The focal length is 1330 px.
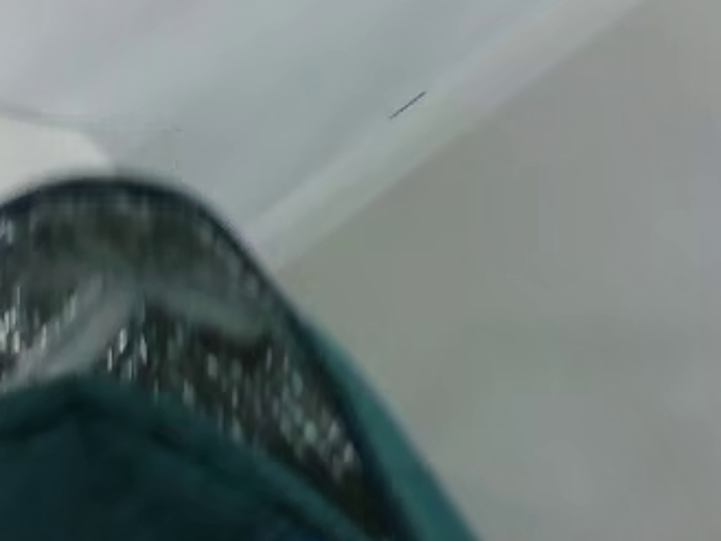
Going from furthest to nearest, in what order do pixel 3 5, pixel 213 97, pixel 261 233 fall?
pixel 261 233 → pixel 213 97 → pixel 3 5

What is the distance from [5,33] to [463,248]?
3.065 feet

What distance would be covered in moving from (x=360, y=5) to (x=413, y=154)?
557 millimetres

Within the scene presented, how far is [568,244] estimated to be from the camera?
150.3 cm

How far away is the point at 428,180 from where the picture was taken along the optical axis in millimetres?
1520

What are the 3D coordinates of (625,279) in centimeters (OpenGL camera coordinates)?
(29.3, -1.1, -149.8)

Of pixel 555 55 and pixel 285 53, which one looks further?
pixel 555 55

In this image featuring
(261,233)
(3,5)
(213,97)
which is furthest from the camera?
(261,233)

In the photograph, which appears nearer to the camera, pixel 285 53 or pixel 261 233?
pixel 285 53

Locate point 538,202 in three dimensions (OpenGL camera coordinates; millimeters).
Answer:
(197, 75, -1503)

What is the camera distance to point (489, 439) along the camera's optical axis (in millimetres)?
1555

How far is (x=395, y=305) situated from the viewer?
5.080ft

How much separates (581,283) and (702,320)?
136 millimetres

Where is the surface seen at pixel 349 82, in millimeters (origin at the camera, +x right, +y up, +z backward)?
(-9, 145, -1045)

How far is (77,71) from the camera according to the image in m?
0.730

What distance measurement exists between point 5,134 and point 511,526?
1.001 metres

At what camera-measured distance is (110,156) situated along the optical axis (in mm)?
887

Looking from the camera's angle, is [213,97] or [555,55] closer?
[213,97]

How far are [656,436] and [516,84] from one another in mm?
429

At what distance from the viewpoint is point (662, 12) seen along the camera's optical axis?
145.1cm

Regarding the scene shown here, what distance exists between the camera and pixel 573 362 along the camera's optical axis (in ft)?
4.998

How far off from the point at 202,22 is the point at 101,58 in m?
0.067

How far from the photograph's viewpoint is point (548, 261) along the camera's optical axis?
4.955 feet
